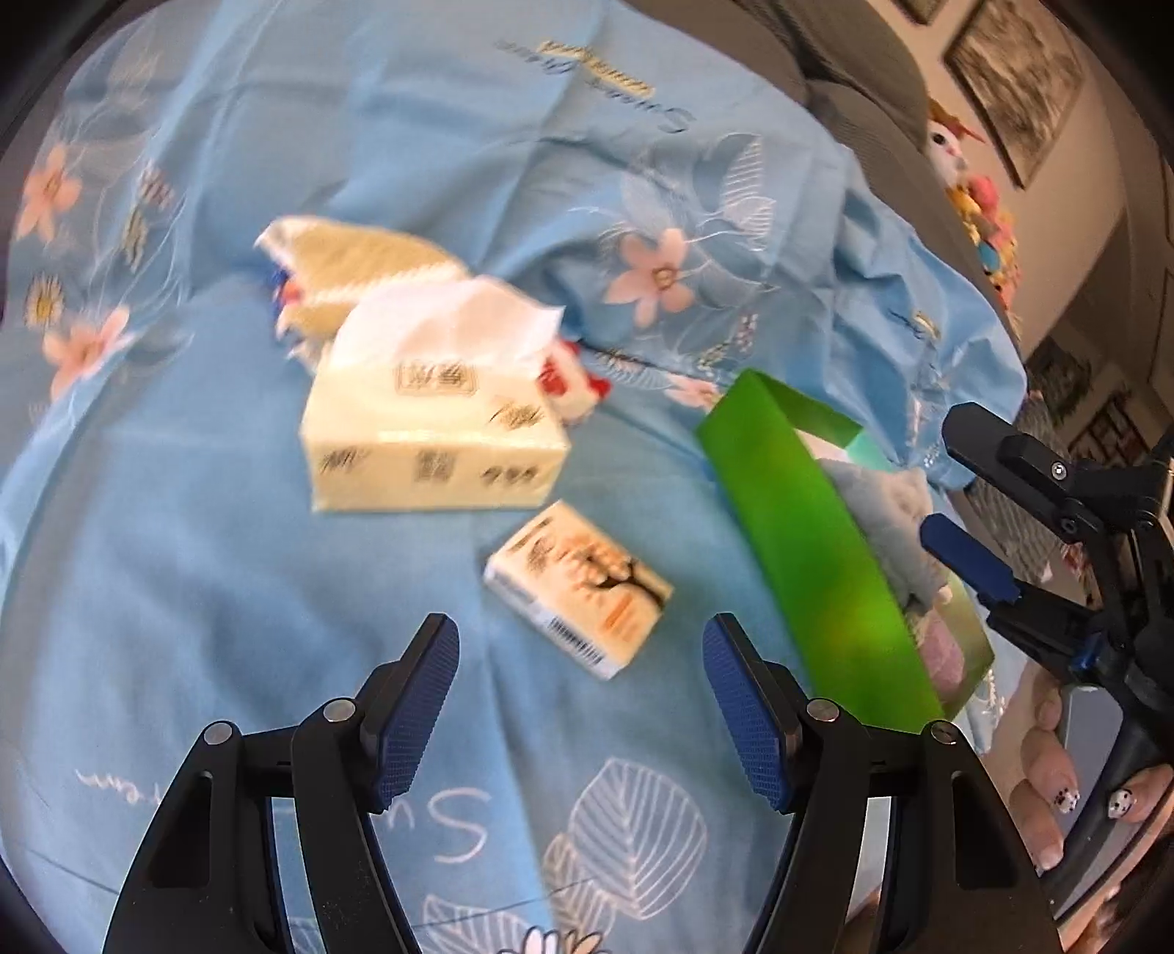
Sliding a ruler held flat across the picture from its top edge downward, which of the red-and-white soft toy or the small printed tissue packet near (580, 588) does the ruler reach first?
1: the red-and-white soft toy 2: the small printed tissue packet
1

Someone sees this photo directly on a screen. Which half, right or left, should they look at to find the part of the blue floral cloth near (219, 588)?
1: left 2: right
1

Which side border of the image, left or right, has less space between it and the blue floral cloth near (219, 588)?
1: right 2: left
2

